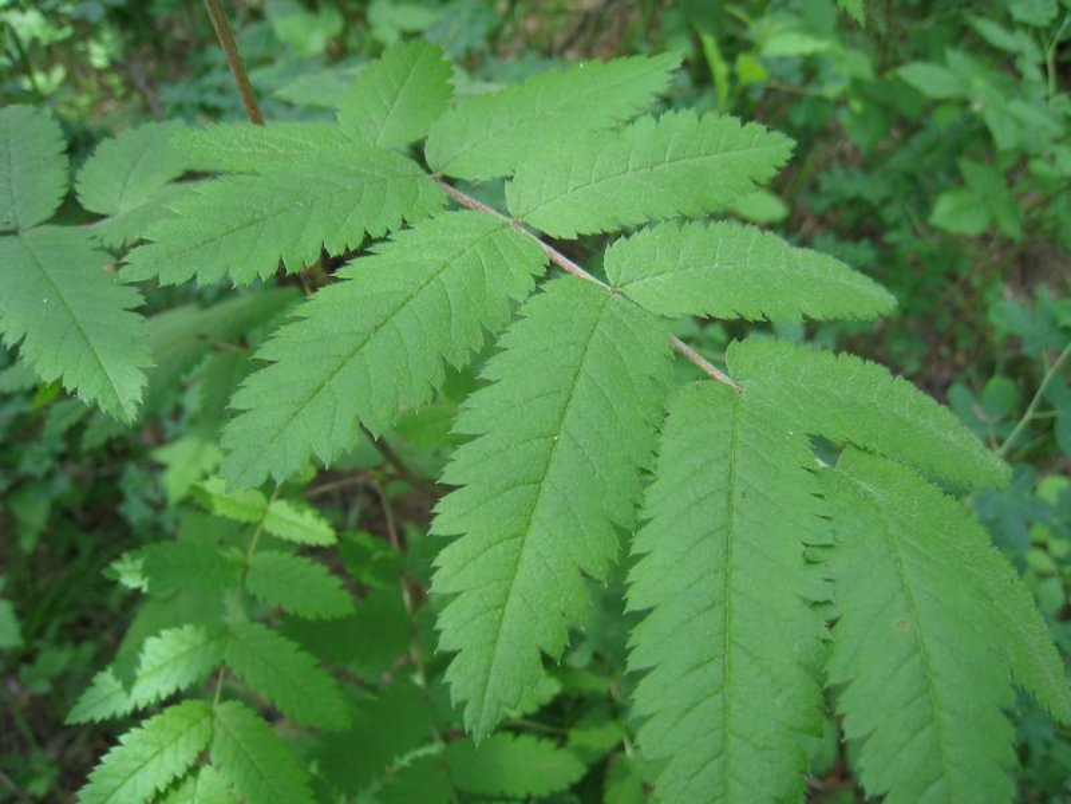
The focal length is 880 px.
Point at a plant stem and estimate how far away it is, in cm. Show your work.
Pixel: (580, 275)
Opposite edges: (433, 176), (743, 390)
Size in pixels = √((743 − 433)² + (390 − 176)²) = 377 px
Physical size ≈ 5.2 cm
Depth = focal length × physical size ÷ size in pixels = 880 × 5.2 ÷ 377 = 12.1 cm
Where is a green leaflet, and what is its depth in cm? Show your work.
Pixel: (541, 487)
Opposite edges: (469, 728), (601, 290)
Size in pixels = √((601 − 469)² + (728 − 290)²) = 457 px
Physical size ≈ 5.2 cm
Depth = focal length × physical size ÷ size in pixels = 880 × 5.2 ÷ 457 = 10.0 cm
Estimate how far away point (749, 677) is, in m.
0.092
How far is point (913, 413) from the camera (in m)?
0.112
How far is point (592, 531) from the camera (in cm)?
9.7
